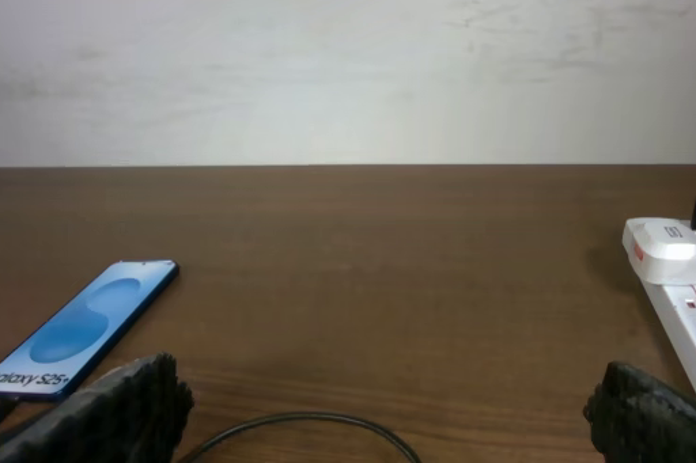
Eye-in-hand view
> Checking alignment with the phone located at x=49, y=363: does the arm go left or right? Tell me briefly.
Left.
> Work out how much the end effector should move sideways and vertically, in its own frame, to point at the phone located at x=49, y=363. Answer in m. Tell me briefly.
Move 0.257m left and 0.164m down.
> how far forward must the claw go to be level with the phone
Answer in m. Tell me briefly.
0.178m more.
